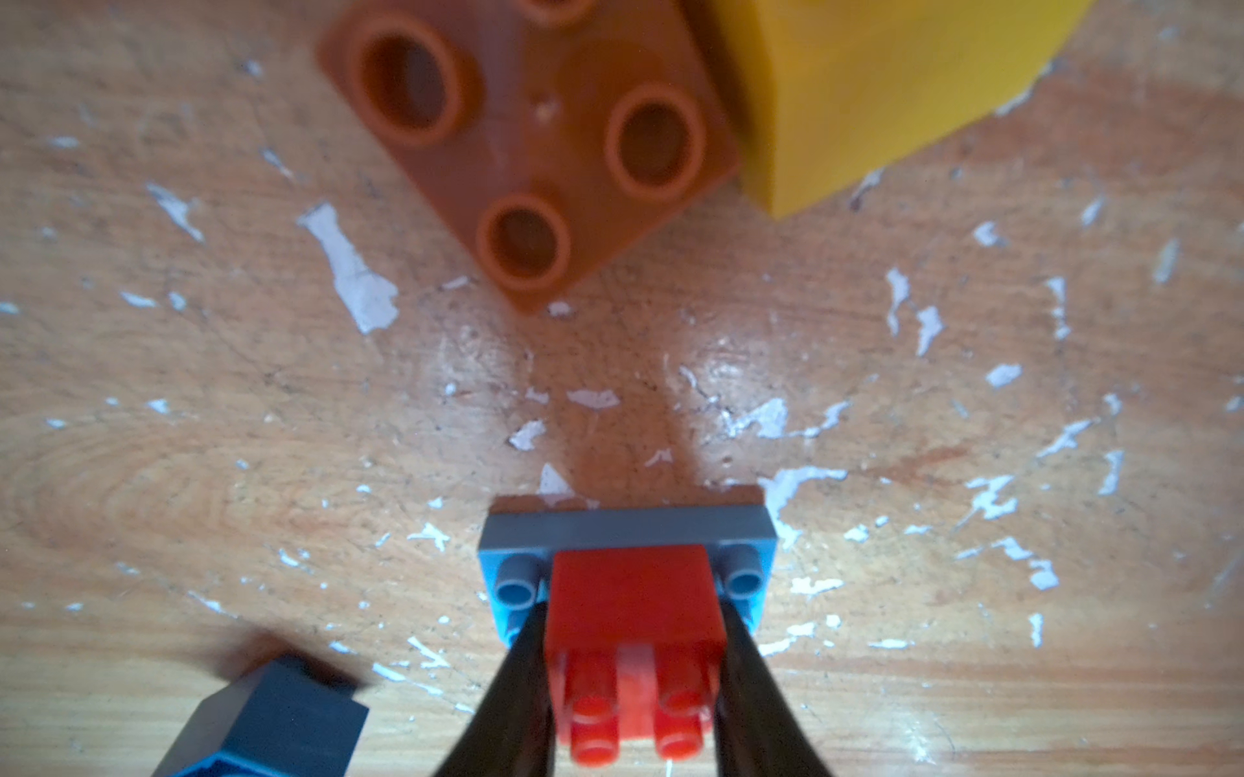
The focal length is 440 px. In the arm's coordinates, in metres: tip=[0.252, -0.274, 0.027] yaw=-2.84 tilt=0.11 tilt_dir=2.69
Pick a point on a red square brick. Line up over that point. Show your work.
Red square brick: at (635, 619)
Where the gripper would land: (628, 622)
Gap right in the image ≈ 0.001 m
Gap up in the image ≈ 0.017 m
Image right, in the arm's axes = (cos(yaw), sin(yaw)) = (cos(-2.84), sin(-2.84)) = (-0.955, -0.297)
Image up, in the arm's axes = (-sin(yaw), cos(yaw)) = (0.297, -0.955)
Move = gap right × image right + gap up × image up = 0.001 × (-0.955, -0.297) + 0.017 × (0.297, -0.955) = (0.004, -0.017) m
Target = tip + move = (0.252, -0.274) + (0.004, -0.017) = (0.256, -0.291) m
Length of the move = √(0.004² + (-0.017)²) = 0.017 m
Already lined up (within 0.02 m)? 0.017 < 0.02, so yes
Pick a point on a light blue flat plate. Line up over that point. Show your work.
Light blue flat plate: at (626, 531)
Where the gripper would land: (628, 622)
Gap right in the image ≈ 0.000 m
Gap up in the image ≈ 0.018 m
Image right, in the arm's axes = (cos(yaw), sin(yaw)) = (cos(-2.84), sin(-2.84)) = (-0.955, -0.297)
Image up, in the arm's axes = (-sin(yaw), cos(yaw)) = (0.297, -0.955)
Move = gap right × image right + gap up × image up = 0.000 × (-0.955, -0.297) + 0.018 × (0.297, -0.955) = (0.005, -0.017) m
Target = tip + move = (0.252, -0.274) + (0.005, -0.017) = (0.257, -0.291) m
Length of the move = √(0.005² + (-0.017)²) = 0.018 m
Already lined up (within 0.02 m)? 0.018 < 0.02, so yes
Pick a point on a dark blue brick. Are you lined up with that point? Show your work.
Dark blue brick: at (269, 719)
Where the gripper would land: (628, 622)
Gap right in the image ≈ -0.088 m
Gap up in the image ≈ -0.031 m
Image right, in the arm's axes = (cos(yaw), sin(yaw)) = (cos(-2.84), sin(-2.84)) = (-0.955, -0.297)
Image up, in the arm's axes = (-sin(yaw), cos(yaw)) = (0.297, -0.955)
Move = gap right × image right + gap up × image up = -0.088 × (-0.955, -0.297) + (-0.031) × (0.297, -0.955) = (0.075, 0.056) m
Target = tip + move = (0.252, -0.274) + (0.075, 0.056) = (0.327, -0.218) m
Length of the move = √(0.075² + 0.056²) = 0.094 m
Lined up (within 0.02 m)? 0.094 ≥ 0.02, so no
